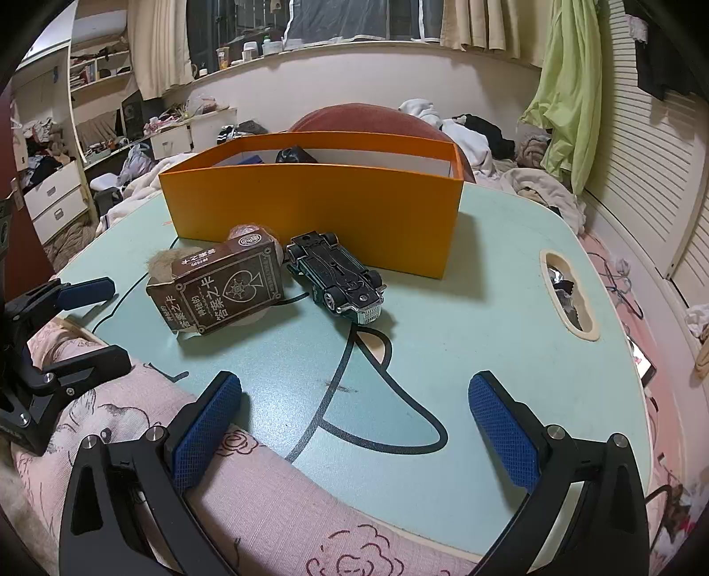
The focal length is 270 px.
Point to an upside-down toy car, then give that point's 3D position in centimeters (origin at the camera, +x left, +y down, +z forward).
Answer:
(336, 277), at (0.9, -1.0, 13.8)

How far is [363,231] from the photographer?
0.565ft

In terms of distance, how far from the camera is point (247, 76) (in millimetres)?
1174

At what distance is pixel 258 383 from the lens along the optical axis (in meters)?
0.12

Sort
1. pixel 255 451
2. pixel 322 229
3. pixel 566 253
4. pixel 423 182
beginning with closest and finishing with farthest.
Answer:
pixel 255 451
pixel 423 182
pixel 322 229
pixel 566 253

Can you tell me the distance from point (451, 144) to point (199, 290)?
0.24 metres

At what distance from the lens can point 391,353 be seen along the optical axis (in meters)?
0.13

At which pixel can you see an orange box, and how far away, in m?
[310, 208], 0.171 m

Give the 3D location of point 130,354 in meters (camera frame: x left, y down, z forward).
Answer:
(0.141, 0.036, 0.126)

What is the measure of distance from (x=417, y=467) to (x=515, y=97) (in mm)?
1556

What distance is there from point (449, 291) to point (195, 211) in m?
0.21

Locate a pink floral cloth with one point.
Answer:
(133, 426)

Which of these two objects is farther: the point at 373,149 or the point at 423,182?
the point at 373,149

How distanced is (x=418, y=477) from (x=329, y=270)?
0.11 metres

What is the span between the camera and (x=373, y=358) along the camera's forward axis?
0.13 metres

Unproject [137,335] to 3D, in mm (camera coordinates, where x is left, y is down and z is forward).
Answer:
(145, 25, 138)

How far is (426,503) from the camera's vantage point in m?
0.08

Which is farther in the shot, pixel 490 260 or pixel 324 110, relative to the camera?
pixel 324 110

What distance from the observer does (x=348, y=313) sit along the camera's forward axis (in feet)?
0.44

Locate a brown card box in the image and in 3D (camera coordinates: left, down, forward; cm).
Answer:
(221,287), at (6.8, -0.5, 12.9)

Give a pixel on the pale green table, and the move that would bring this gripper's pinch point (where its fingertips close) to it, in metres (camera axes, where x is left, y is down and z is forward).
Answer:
(487, 318), offset (-0.079, -0.024, 0.020)

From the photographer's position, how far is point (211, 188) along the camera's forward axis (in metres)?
0.17
